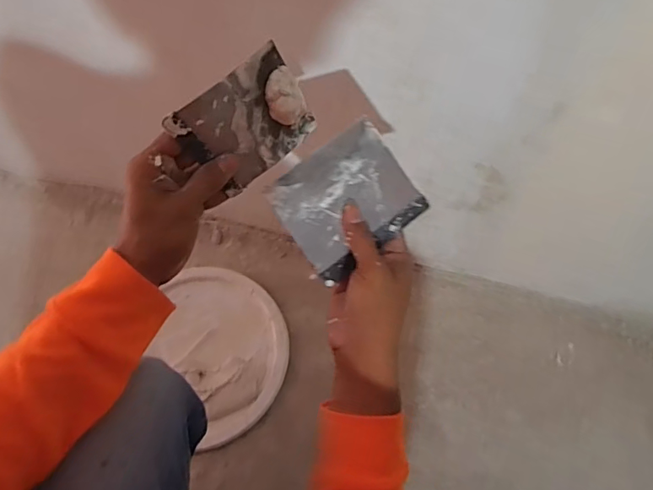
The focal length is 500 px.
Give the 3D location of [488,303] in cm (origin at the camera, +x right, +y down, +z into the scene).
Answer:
(28.1, 10.2, 87.1)

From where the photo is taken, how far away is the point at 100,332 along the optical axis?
1.302ft

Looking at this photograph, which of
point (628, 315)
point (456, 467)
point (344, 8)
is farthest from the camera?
point (628, 315)

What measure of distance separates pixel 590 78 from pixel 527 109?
0.221ft

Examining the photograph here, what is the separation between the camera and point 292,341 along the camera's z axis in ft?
2.717

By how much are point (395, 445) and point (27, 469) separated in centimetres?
29.3

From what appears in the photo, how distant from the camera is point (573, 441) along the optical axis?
0.768 metres

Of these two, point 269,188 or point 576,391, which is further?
point 576,391

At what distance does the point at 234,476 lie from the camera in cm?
73.6

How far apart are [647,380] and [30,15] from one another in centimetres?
104.1

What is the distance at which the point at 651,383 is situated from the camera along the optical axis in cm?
80.5

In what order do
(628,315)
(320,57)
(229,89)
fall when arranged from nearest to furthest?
(229,89), (320,57), (628,315)

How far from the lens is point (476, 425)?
0.778 metres

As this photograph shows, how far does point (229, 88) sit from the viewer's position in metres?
0.388

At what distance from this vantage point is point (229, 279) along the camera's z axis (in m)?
0.889

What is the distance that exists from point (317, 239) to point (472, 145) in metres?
0.269

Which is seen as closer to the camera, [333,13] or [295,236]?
[295,236]

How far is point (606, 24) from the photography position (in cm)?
43.5

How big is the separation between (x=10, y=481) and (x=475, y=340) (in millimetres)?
678

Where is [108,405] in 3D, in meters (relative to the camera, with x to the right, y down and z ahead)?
(-0.183, 0.135, 0.421)

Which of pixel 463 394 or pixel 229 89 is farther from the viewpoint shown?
pixel 463 394

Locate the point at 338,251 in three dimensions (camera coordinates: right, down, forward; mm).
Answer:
(11, 6, 450)

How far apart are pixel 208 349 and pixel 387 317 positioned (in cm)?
48.8
